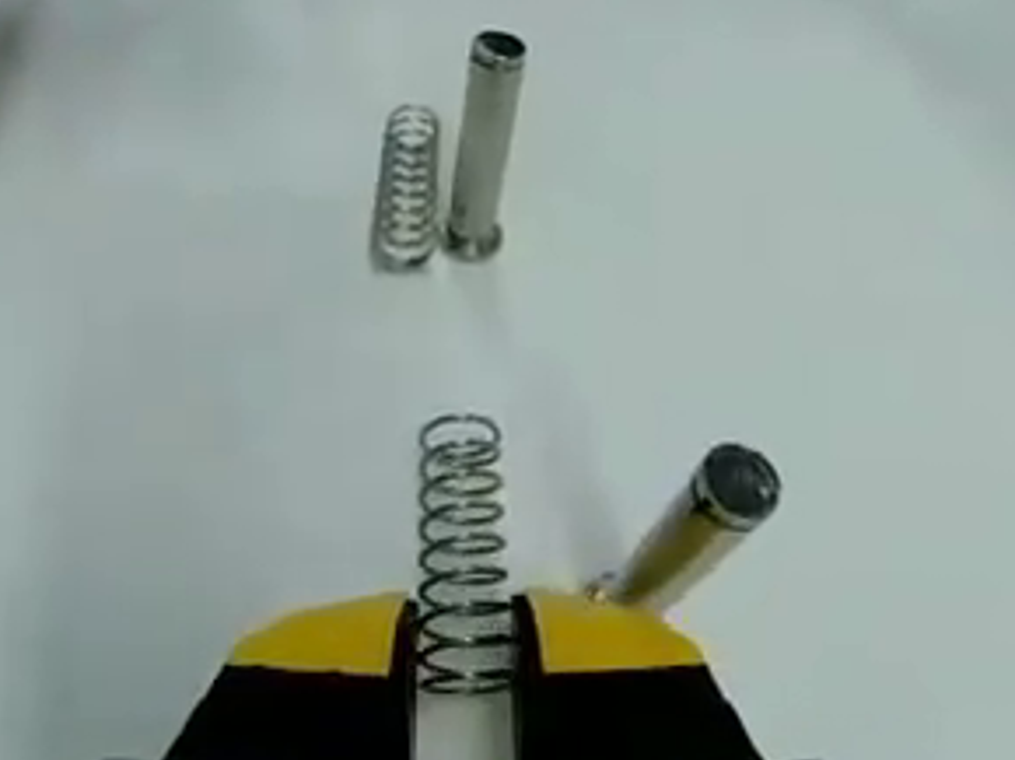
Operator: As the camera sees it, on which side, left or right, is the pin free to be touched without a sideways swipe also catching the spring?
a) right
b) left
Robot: a) right
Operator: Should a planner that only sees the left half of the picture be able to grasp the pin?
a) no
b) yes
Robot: a) no
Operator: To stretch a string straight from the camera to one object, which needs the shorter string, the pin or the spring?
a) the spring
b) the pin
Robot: b) the pin
